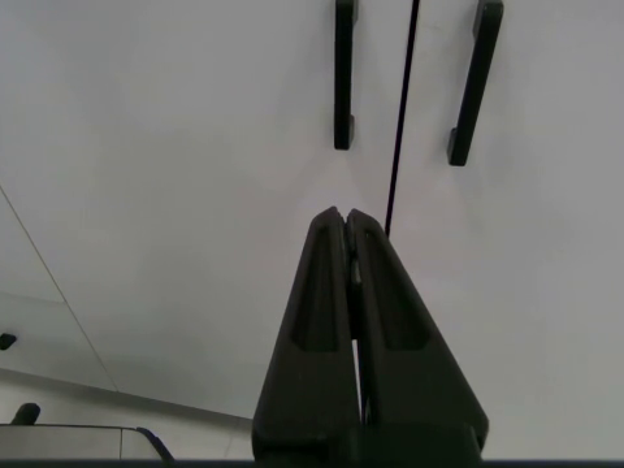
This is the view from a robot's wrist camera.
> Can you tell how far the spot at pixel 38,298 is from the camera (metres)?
0.544 m.
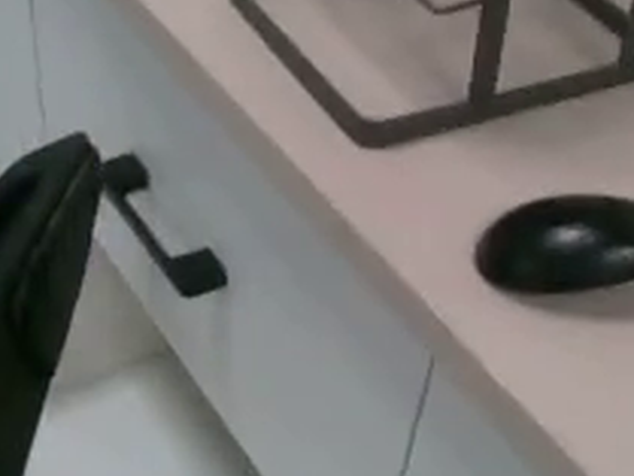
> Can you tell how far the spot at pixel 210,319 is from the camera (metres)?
0.508 m.
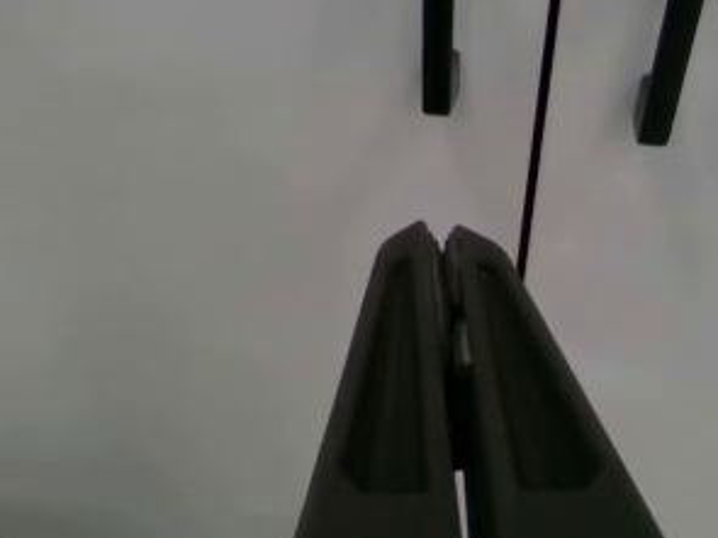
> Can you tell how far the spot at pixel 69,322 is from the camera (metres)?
0.453 m.
